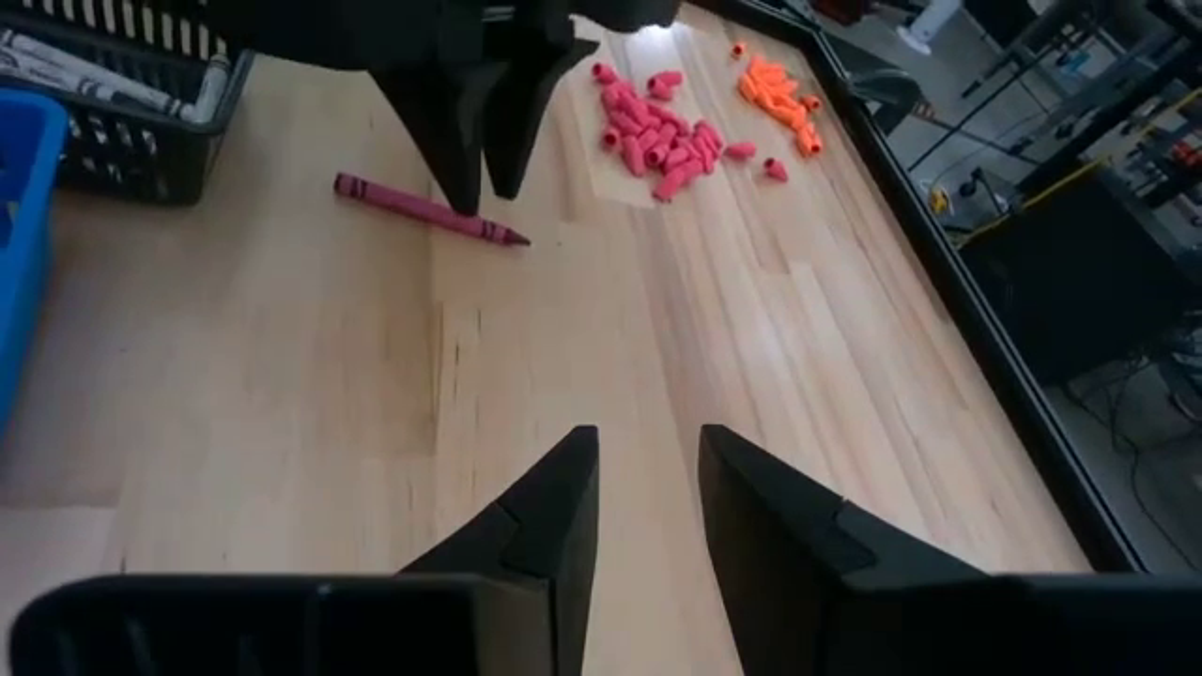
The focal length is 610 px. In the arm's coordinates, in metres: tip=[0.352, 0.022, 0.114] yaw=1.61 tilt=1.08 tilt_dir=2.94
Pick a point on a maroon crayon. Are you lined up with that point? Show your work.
Maroon crayon: at (352, 186)
Where the gripper would land if it went straight down: (473, 615)
Gap right in the image ~ -0.081 m
Gap up in the image ~ 0.171 m
Image right, in the arm's axes = (cos(yaw), sin(yaw)) = (cos(1.61), sin(1.61)) = (-0.039, 0.999)
Image up, in the arm's axes = (-sin(yaw), cos(yaw)) = (-0.999, -0.039)
Move = gap right * image right + gap up * image up = -0.081 * (-0.039, 0.999) + 0.171 * (-0.999, -0.039) = (-0.168, -0.088) m
New position = tip + move = (0.352, 0.022) + (-0.168, -0.088) = (0.184, -0.066) m
Length of the move = sqrt((-0.168)**2 + (-0.088)**2) = 0.190 m
Lined up (within 0.02 m)? 0.190 >= 0.02, so no
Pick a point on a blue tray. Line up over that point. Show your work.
Blue tray: at (30, 113)
Where the gripper would land if it went straight down: (473, 615)
Gap right in the image ~ -0.159 m
Gap up in the image ~ 0.105 m
Image right, in the arm's axes = (cos(yaw), sin(yaw)) = (cos(1.61), sin(1.61)) = (-0.039, 0.999)
Image up, in the arm's axes = (-sin(yaw), cos(yaw)) = (-0.999, -0.039)
Move = gap right * image right + gap up * image up = -0.159 * (-0.039, 0.999) + 0.105 * (-0.999, -0.039) = (-0.099, -0.163) m
New position = tip + move = (0.352, 0.022) + (-0.099, -0.163) = (0.253, -0.141) m
Length of the move = sqrt((-0.099)**2 + (-0.163)**2) = 0.191 m
Lined up before the move (within 0.02 m)? 0.191 >= 0.02, so no
